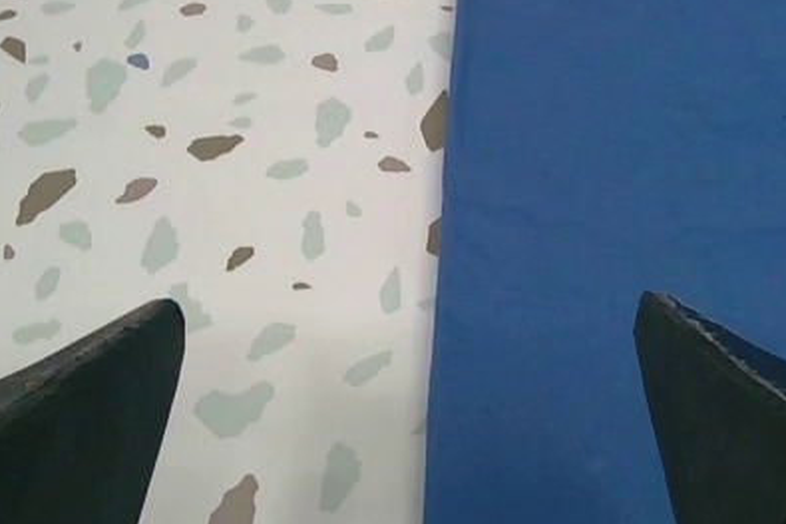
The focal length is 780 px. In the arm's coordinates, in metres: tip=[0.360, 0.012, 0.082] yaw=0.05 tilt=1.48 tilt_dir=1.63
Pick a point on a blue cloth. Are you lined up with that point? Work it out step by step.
Blue cloth: at (767, 74)
Spot straight below the gripper: (444, 436)
Error right in the picture ≈ 0.111 m
Error up in the picture ≈ 0.121 m
Picture right, in the arm's axes = (cos(yaw), sin(yaw)) = (cos(0.05), sin(0.05)) = (0.999, 0.050)
Picture up, in the arm's axes = (-sin(yaw), cos(yaw)) = (-0.050, 0.999)
Move = error right × picture right + error up × picture up = 0.111 × (0.999, 0.050) + 0.121 × (-0.050, 0.999) = (0.105, 0.126) m
Goal = tip + move = (0.360, 0.012) + (0.105, 0.126) = (0.465, 0.138) m
Length of the move = √(0.105² + 0.126²) = 0.164 m
Lined up (within 0.02 m)? 0.164 ≥ 0.02, so no
